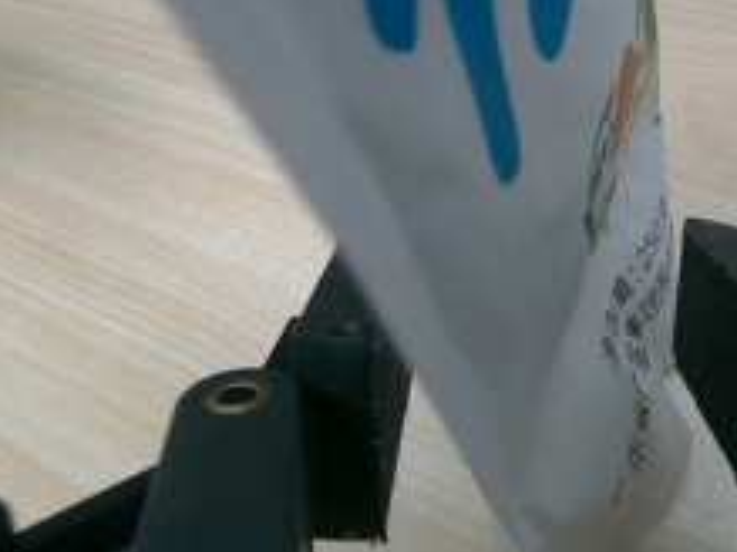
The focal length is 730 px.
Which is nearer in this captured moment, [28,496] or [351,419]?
[351,419]

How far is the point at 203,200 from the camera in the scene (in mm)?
197

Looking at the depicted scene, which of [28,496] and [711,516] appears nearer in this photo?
[711,516]

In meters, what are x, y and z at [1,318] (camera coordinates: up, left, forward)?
(-0.009, 0.085, 0.188)

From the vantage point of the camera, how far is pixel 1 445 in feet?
0.548

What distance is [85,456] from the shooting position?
16.1cm

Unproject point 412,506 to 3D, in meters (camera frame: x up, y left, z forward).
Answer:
(-0.042, -0.009, 0.138)

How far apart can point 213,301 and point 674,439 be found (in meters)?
0.106

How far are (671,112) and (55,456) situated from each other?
0.531 feet

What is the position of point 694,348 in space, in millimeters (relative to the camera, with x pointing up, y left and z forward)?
(-9, -42, 90)

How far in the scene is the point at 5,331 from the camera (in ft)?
0.609

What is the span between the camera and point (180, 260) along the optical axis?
18.6 centimetres

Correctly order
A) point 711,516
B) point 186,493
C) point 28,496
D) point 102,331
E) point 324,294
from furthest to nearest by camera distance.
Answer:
point 102,331 > point 28,496 > point 711,516 > point 324,294 > point 186,493

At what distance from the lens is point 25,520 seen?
0.155 metres

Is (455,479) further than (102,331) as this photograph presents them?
No

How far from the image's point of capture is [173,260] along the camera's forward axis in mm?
187

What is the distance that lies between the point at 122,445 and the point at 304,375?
9.7cm

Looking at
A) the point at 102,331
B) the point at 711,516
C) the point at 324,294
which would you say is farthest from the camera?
the point at 102,331

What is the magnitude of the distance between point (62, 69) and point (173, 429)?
0.689ft

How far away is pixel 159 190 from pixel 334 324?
138mm

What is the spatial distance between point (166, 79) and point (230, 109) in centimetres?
2.9

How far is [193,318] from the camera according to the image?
17.5cm

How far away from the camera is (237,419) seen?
6.9 cm
